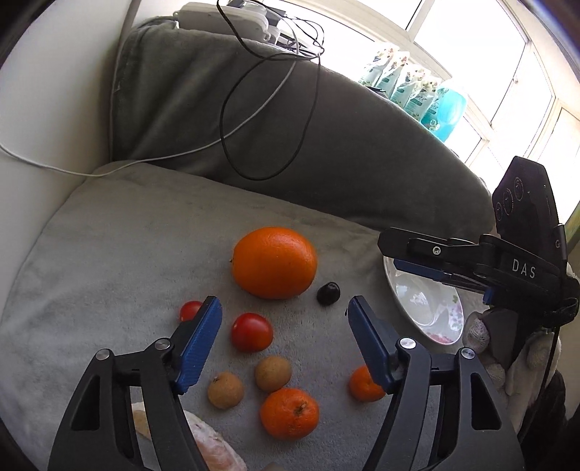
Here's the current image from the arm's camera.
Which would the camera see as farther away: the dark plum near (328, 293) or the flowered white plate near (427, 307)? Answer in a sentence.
Given the dark plum near (328, 293) and the flowered white plate near (427, 307), the farther one from the lens is the flowered white plate.

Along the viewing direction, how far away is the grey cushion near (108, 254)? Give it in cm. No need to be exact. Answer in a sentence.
The camera sees the grey cushion near (108, 254) at a depth of 16cm.

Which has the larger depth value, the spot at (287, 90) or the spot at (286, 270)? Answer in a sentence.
Seen from the camera, of the spot at (287, 90) and the spot at (286, 270) the further one is the spot at (287, 90).

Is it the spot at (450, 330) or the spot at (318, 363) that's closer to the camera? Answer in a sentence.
Of the spot at (450, 330) and the spot at (318, 363), the shallower in depth is the spot at (318, 363).

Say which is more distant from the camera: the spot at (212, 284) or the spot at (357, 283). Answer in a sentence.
Looking at the spot at (212, 284) and the spot at (357, 283), the one further back is the spot at (357, 283).

